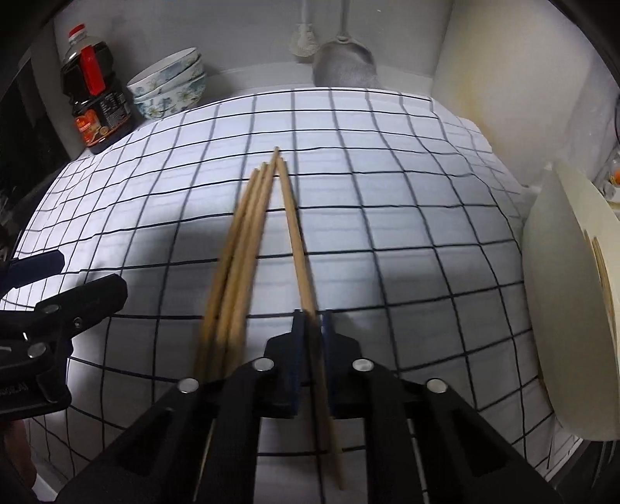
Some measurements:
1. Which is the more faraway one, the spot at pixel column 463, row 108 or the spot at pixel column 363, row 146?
the spot at pixel column 463, row 108
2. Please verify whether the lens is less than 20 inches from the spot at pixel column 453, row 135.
yes
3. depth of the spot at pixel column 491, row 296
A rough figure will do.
5 inches
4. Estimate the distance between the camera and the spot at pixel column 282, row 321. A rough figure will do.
5 inches
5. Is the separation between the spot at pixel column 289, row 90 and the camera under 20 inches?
yes
